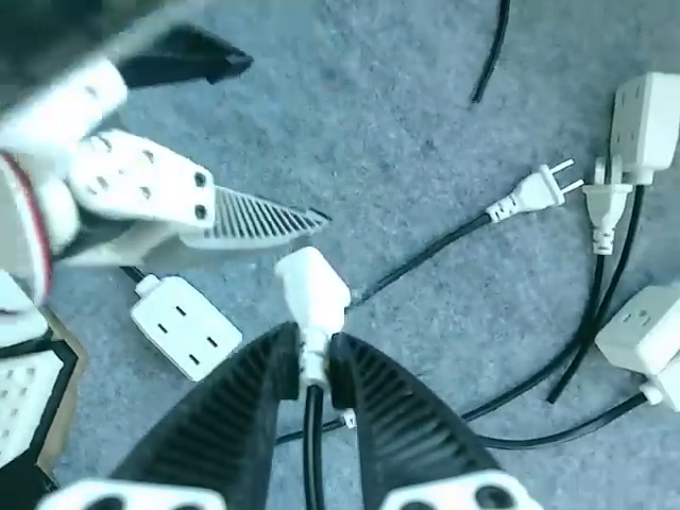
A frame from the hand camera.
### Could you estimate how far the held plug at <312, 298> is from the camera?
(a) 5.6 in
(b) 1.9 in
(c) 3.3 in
(a)

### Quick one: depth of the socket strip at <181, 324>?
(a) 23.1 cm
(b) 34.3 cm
(a)

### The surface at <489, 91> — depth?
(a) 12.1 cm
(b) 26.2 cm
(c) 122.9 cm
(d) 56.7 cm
(b)

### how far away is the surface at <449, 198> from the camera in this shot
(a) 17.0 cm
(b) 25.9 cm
(b)

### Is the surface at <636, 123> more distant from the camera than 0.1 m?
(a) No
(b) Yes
(b)

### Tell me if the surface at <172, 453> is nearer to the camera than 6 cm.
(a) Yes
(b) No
(b)

